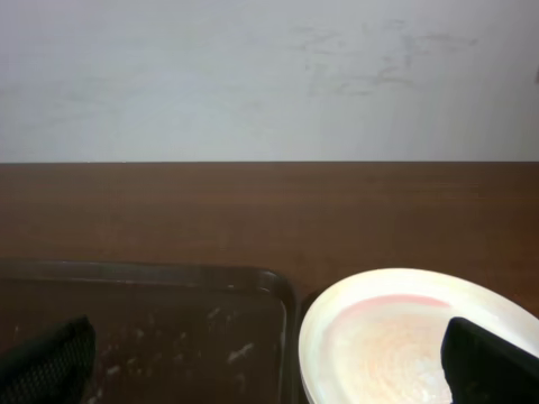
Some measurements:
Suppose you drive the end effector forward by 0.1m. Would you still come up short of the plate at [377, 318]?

yes

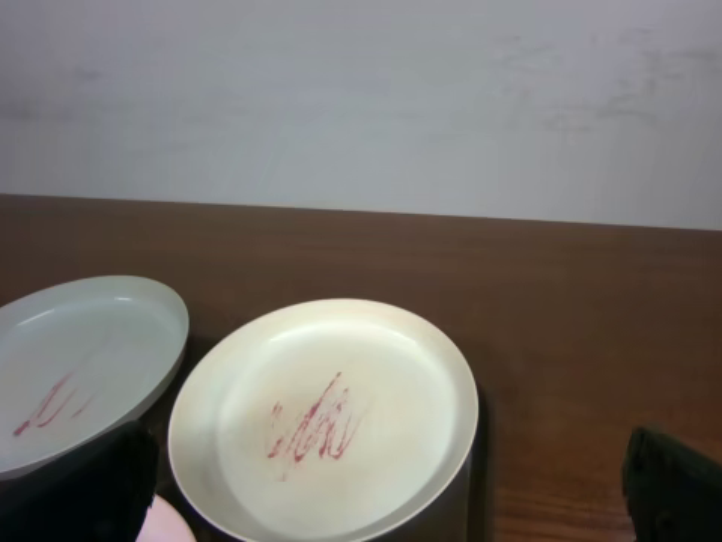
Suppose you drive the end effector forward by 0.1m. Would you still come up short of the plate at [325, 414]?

yes

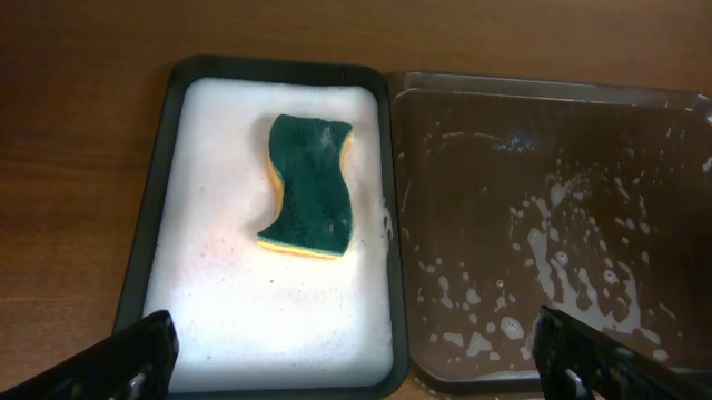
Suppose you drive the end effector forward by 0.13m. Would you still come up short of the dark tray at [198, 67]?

yes

